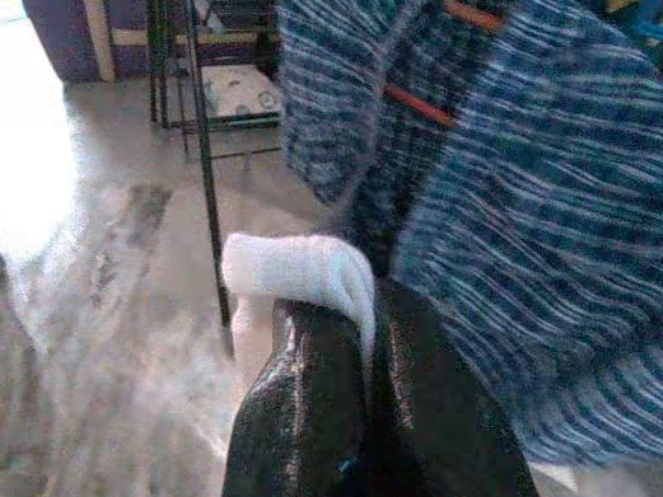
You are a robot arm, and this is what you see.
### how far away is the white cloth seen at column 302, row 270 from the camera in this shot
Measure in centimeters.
Around 7.7cm.

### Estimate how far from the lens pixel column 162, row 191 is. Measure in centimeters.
It's roughly 112.0cm from the lens.

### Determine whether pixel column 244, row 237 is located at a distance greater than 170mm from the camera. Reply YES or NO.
NO.

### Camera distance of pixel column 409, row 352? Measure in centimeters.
The camera is 6.7cm from pixel column 409, row 352.

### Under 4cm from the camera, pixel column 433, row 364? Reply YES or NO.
NO.

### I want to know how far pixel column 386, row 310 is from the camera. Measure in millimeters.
The depth is 76mm.

